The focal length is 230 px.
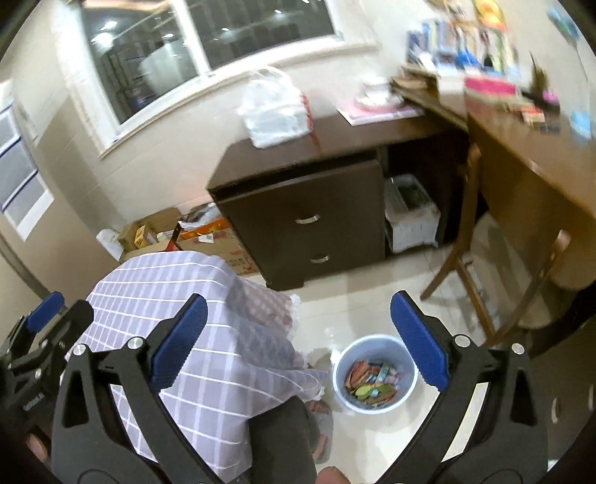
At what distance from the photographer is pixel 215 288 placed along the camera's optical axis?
1.065ft

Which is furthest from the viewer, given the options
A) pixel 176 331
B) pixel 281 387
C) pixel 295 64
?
pixel 295 64

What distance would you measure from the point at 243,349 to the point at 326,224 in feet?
2.070

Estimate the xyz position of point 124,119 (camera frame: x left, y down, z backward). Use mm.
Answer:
(1062, -667, -967)

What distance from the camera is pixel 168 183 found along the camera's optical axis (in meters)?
1.150

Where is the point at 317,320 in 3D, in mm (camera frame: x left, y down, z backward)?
(-79, 404, -965)

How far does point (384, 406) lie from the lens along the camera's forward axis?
571 millimetres

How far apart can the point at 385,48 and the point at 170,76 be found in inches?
42.45

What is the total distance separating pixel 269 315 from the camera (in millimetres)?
497

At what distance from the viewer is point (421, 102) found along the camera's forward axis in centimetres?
63.6

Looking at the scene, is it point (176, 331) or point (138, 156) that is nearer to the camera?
point (176, 331)

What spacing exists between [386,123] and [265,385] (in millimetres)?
852

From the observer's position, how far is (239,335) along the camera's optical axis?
10.70 inches

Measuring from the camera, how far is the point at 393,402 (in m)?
0.550

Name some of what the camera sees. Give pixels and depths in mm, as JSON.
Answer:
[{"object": "light-blue bin", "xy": [374, 376], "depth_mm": 669}, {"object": "checked cloth-covered seat", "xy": [178, 298], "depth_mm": 326}, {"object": "dark drawer cabinet", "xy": [308, 208], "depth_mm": 784}]

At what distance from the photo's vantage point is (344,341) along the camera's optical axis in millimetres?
859

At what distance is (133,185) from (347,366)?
147.4 centimetres

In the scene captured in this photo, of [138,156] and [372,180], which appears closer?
[372,180]
